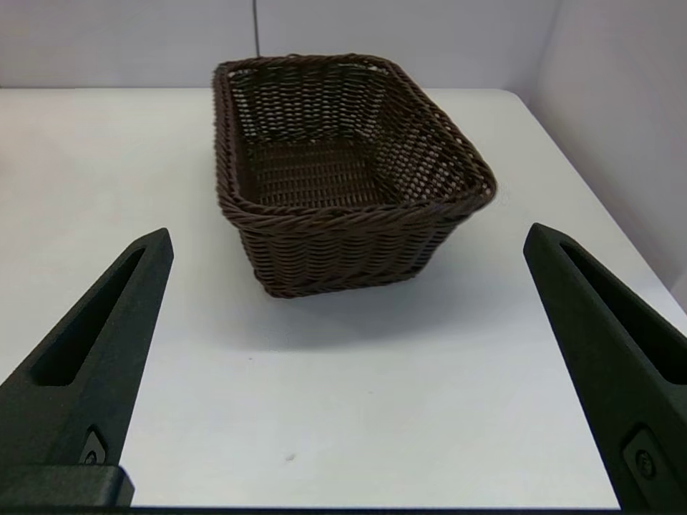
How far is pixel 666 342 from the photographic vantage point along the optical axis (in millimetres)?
89

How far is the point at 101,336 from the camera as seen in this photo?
0.266ft

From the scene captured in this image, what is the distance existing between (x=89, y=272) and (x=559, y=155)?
51.5 cm

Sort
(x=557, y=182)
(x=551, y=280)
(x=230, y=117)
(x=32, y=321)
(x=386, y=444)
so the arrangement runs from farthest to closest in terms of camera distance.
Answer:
(x=557, y=182), (x=230, y=117), (x=32, y=321), (x=386, y=444), (x=551, y=280)

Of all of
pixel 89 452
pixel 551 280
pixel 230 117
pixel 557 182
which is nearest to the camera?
pixel 89 452

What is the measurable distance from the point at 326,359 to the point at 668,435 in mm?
253

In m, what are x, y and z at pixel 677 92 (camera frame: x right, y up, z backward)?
(0.287, 0.143, -0.425)

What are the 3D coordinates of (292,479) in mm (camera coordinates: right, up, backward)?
(-29, -123, -253)

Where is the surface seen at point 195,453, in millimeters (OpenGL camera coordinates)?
(-87, -114, -260)

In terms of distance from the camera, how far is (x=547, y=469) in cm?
26.6

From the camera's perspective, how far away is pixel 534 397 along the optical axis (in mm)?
303

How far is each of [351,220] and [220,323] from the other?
0.13m

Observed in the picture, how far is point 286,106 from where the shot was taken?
50.9 centimetres

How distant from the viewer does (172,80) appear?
66.6 cm

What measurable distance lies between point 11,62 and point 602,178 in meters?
0.80

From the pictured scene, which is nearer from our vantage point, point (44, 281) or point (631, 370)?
point (631, 370)

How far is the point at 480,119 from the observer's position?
624mm

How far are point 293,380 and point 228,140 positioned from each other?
0.19 metres

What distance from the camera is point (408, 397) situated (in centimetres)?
29.7

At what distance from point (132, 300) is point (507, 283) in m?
0.34

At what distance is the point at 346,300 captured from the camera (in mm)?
361

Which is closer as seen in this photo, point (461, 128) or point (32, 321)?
point (32, 321)
